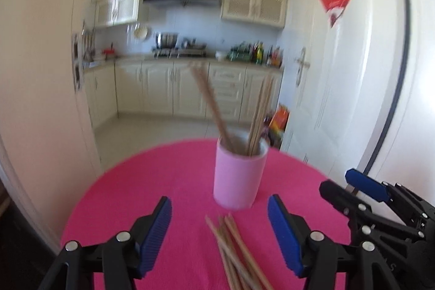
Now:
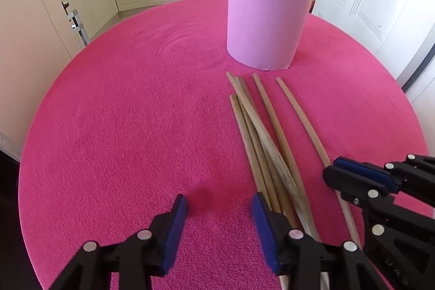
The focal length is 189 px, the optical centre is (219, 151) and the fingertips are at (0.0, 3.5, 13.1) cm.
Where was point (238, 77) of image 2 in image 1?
[220, 218]
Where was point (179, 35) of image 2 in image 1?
[182, 180]
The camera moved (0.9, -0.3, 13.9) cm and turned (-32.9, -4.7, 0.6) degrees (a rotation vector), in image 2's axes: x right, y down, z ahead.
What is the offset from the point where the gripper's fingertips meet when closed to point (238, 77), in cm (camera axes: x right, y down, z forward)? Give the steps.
In image 1: (220, 218)
Lens distortion: too large to triangulate
Estimated depth ≈ 17.5 cm
Right of the camera ≈ 1.8 cm
Down from the camera ≈ -7.3 cm
Offset = (right, down, depth) - fingertips = (1.8, -7.3, 17.5) - (0.0, 3.5, 13.1) = (1.8, -10.8, 4.4) cm
Between the fingers? no
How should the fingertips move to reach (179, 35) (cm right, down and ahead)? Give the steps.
In image 1: (182, 180)
Lens distortion: too large to triangulate
Estimated depth ≈ 21.1 cm
Right of the camera ≈ -5.3 cm
Down from the camera ≈ -15.2 cm
Offset = (right, down, depth) - fingertips = (-5.3, -15.2, 21.1) - (0.0, 3.5, 13.1) = (-5.3, -18.7, 8.0) cm
Between the fingers? no
